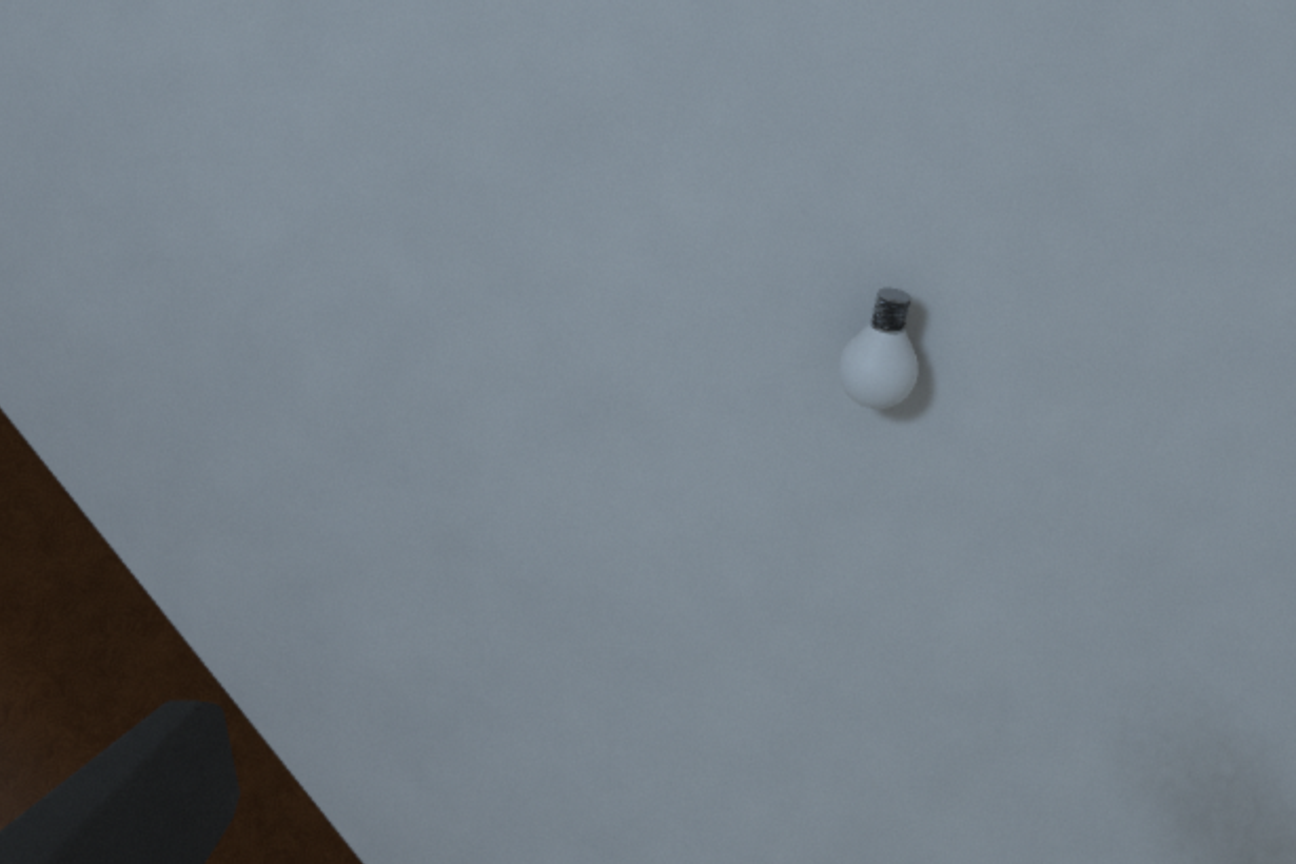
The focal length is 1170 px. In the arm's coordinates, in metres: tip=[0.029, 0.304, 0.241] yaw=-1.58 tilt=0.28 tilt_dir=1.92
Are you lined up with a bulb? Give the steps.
Bulb: at (881, 355)
Where the gripper would land: (1056, 102)
Gap right in the picture: about -0.045 m
Gap up in the picture: about -0.080 m
Picture right, in the arm's axes = (cos(yaw), sin(yaw)) = (cos(-1.58), sin(-1.58)) = (-0.009, -1.000)
Picture up, in the arm's axes = (-sin(yaw), cos(yaw)) = (1.000, -0.009)
Move = gap right * picture right + gap up * picture up = -0.045 * (-0.009, -1.000) + (-0.080) * (1.000, -0.009) = (-0.080, 0.046) m
Goal = tip + move = (0.029, 0.304) + (-0.080, 0.046) = (-0.051, 0.350) m
Length of the move = sqrt((-0.080)^2 + 0.046^2) = 0.092 m
Lined up (within 0.02 m)? 0.092 >= 0.02, so no
